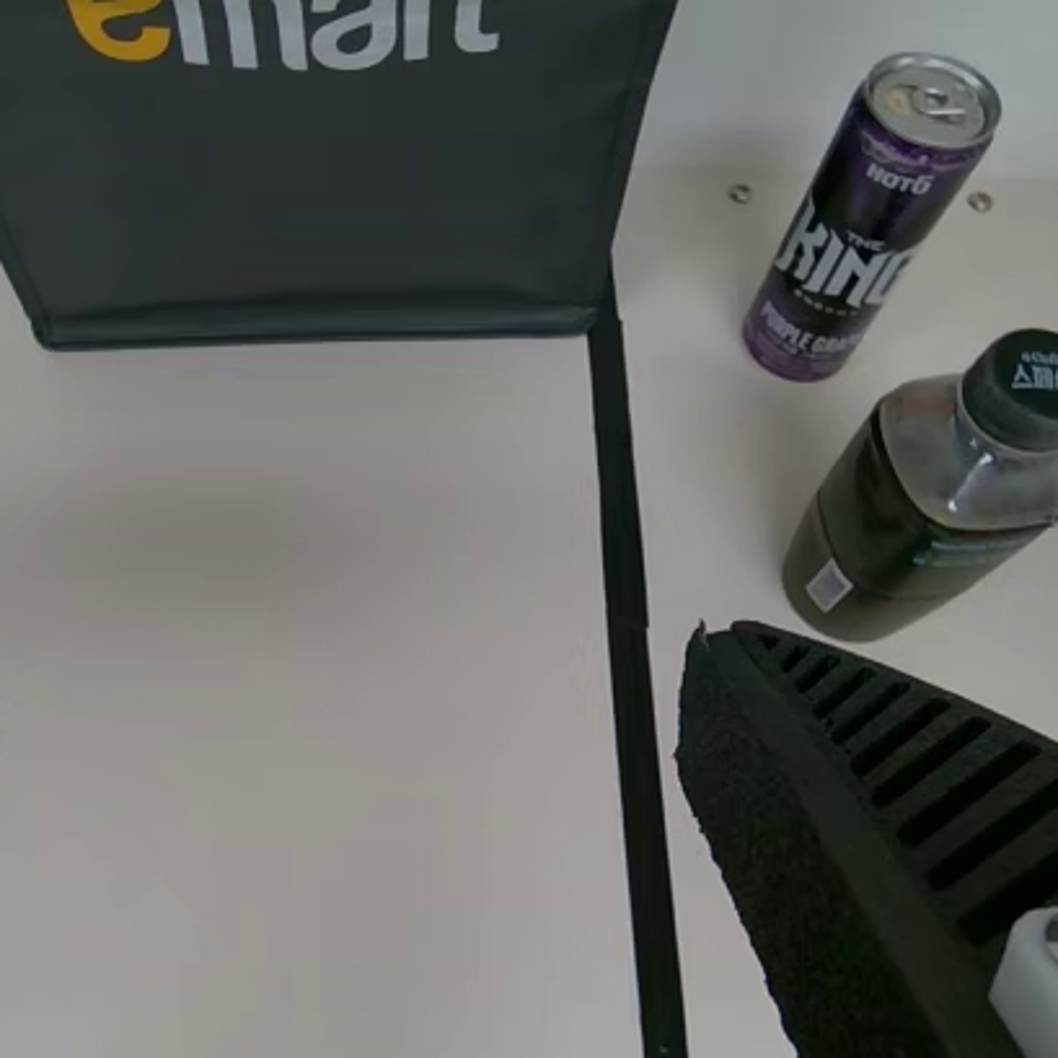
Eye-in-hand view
Q: Tell me how far into the scene the can sits, measured from the camera. [millimeters] Leave out the unit.
A: 428
Q: how wide is the can, more than 80 millimetres?
A: no
Q: Report the longest visible dimension of the can. [millimeters] Leave out the unit.
A: 155
